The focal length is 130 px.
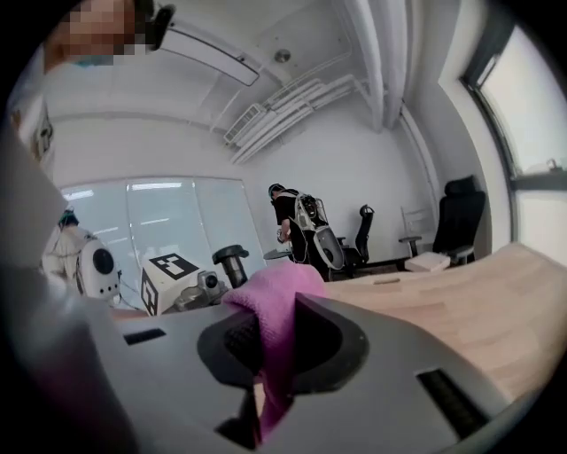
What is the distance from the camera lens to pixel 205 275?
0.507 feet

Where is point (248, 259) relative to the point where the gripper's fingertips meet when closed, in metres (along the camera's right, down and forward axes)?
(-0.729, 0.587, 2.417)

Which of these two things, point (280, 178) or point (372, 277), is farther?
point (280, 178)

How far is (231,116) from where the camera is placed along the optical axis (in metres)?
2.004

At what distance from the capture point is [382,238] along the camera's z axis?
5.697 feet

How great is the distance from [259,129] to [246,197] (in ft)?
4.443

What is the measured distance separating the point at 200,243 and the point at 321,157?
7.955ft

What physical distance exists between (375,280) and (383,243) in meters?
1.642

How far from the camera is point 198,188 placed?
204.6cm

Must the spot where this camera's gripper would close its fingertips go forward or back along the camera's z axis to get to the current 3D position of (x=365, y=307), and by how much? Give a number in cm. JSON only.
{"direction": "forward", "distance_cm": 25.5}

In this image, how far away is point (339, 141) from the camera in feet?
6.059

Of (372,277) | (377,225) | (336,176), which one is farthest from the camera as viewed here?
(336,176)

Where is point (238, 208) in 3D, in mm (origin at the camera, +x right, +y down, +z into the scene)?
(-952, -357, 2589)

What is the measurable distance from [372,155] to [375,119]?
527 mm

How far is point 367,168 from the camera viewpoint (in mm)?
1711

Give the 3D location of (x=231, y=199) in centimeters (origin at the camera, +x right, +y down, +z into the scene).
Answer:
(-107.5, -52.6, 250.8)

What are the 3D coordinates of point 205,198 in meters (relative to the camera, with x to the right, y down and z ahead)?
(-1.419, -0.498, 2.111)

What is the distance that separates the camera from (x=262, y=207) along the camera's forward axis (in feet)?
9.662

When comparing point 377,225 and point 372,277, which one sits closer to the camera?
point 372,277

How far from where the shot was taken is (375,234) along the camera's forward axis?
1.792 meters

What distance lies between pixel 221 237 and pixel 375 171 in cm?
266.7

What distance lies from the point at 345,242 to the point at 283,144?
2.198 meters

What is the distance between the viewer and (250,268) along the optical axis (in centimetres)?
251.1

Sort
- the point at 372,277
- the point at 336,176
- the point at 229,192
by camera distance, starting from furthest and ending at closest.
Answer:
the point at 229,192 → the point at 336,176 → the point at 372,277

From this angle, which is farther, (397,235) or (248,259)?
(248,259)

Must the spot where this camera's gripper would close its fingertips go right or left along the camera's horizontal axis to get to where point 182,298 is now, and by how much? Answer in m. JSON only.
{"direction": "left", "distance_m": 0.111}

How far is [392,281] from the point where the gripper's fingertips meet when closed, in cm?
55.9
